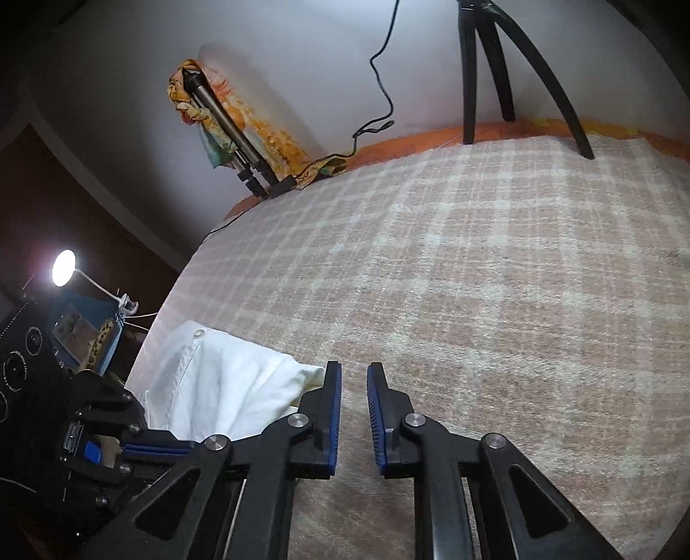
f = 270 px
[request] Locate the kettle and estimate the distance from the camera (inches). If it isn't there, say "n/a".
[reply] n/a
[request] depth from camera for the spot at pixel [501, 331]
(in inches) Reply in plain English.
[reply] 4.4 in.
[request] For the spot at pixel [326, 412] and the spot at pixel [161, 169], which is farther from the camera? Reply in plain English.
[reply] The spot at pixel [161, 169] lies farther out.
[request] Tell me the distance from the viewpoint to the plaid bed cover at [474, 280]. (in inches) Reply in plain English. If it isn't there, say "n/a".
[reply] Approximately 5.4 in.
